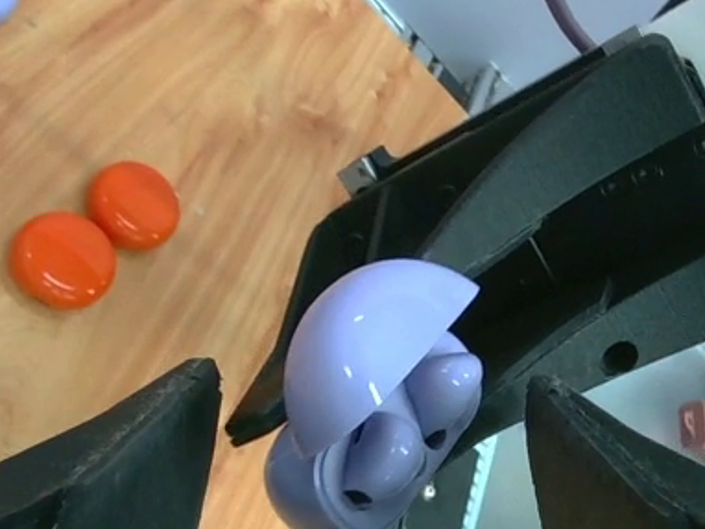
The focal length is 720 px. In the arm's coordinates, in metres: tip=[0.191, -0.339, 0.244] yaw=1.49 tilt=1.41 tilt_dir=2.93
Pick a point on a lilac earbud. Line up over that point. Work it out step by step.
Lilac earbud: pixel (381, 382)
Where the gripper would land: (365, 378)
Gap right in the picture ≈ -0.020 m, after correcting for the viewing angle (in raw pixels, the point is right of the landing spot)
Gap up in the picture ≈ -0.015 m
Picture right, in the arm's axes = (cos(yaw), sin(yaw)) = (cos(1.49), sin(1.49)) = (0.081, 0.997)
Picture up, in the arm's axes = (-sin(yaw), cos(yaw)) = (-0.997, 0.081)
Move = gap right × picture right + gap up × picture up = -0.020 × (0.081, 0.997) + (-0.015) × (-0.997, 0.081) = (0.013, -0.021) m
Goal = tip + move = (0.191, -0.339) + (0.013, -0.021) = (0.204, -0.360) m
Distance to move = √(0.013² + (-0.021)²) = 0.025 m
Lined up to begin with (within 0.02 m)? 0.025 ≥ 0.02, so no
